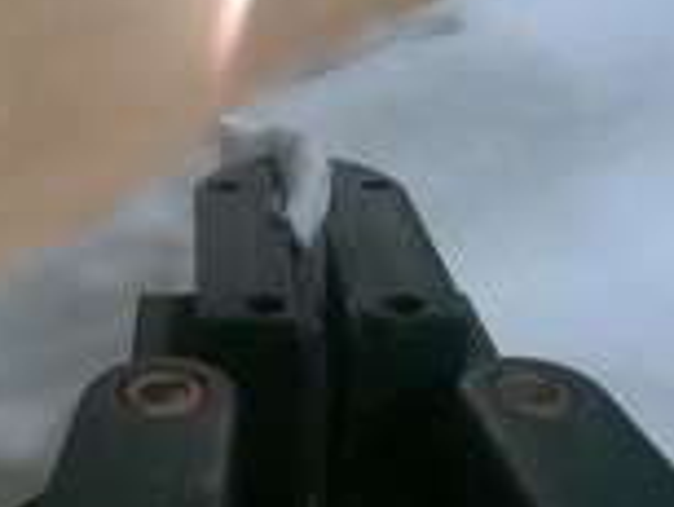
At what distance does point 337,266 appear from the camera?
9.0 cm

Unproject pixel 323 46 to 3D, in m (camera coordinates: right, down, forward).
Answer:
(-0.005, -0.072, 0.332)

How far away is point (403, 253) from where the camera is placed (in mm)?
90

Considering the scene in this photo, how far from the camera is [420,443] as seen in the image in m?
0.083

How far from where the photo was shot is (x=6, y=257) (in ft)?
0.800

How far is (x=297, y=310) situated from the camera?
81 millimetres

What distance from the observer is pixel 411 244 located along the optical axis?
0.302 ft

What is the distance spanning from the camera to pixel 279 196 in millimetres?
104

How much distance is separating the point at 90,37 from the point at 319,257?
23.4cm

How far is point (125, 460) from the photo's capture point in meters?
0.065

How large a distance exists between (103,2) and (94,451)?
27.8 centimetres

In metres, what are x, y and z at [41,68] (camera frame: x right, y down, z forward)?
(-0.093, -0.058, 0.290)

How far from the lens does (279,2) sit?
34.1cm

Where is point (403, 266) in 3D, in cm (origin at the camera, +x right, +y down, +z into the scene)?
(0.6, 0.1, 8.8)

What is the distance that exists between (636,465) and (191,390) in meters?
0.032

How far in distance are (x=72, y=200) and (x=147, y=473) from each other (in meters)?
0.209
